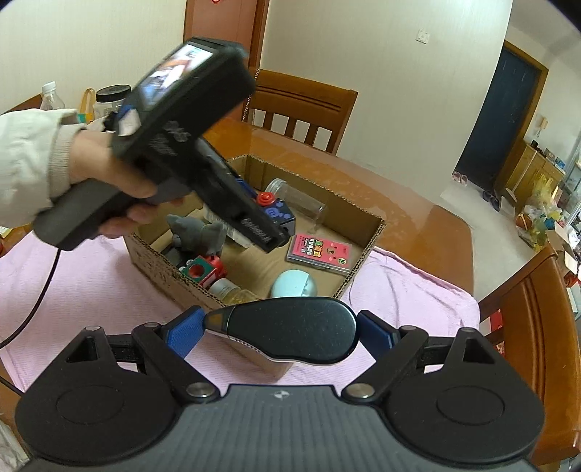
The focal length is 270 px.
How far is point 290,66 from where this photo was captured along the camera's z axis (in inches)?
72.17

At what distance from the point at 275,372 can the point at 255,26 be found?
2376 mm

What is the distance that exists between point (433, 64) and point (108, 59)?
6.438 feet

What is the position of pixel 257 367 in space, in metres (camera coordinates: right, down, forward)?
(-0.027, 0.126, 0.269)

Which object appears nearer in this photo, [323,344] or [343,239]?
[323,344]

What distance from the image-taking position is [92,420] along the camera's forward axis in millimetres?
37

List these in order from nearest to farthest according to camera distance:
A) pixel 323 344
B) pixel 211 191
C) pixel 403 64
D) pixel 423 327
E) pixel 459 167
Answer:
pixel 323 344 → pixel 211 191 → pixel 423 327 → pixel 403 64 → pixel 459 167

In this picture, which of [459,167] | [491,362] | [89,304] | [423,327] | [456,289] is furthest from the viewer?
[459,167]

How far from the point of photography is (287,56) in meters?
1.783

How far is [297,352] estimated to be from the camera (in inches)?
4.58

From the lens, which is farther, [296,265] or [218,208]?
[296,265]

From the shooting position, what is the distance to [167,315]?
29.2 centimetres

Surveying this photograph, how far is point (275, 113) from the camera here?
86.4 centimetres

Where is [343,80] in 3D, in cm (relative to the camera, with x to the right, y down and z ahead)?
(46.0, -128.0, 172.3)

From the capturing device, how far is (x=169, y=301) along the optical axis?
1.002 feet

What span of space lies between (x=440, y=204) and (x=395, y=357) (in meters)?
2.514

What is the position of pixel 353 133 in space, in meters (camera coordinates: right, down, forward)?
(0.571, -0.927, 1.975)

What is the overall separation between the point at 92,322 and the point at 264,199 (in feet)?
0.841

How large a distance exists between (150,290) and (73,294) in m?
0.118

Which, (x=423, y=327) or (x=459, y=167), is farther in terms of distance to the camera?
(x=459, y=167)

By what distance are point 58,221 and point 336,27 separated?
2.154m

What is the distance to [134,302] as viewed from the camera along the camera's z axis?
0.966ft

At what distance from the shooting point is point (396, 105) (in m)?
1.645
